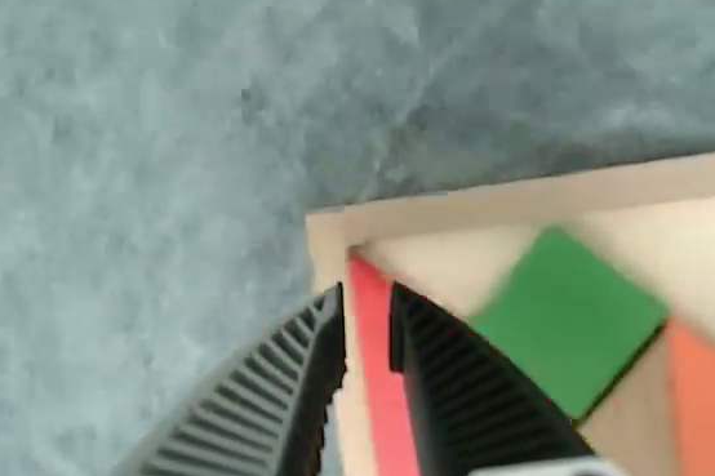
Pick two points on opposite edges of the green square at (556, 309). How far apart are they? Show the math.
Actual size ≈ 3.8 cm
Edge pixels: (511, 271), (626, 369)
Size in the image = sqrt((626 - 511)^2 + (369 - 271)^2) = 151 px
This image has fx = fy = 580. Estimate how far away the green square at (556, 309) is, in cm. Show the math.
Distance from the camera = focal length * actual size / size in the image = 580 * 3.8 / 151 = 14.6 cm
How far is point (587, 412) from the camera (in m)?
0.15
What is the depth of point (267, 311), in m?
0.17
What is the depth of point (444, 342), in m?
0.11
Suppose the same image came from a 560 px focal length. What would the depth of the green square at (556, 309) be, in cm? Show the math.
Distance from the camera = focal length * actual size / size in the image = 560 * 3.8 / 151 = 14.1 cm
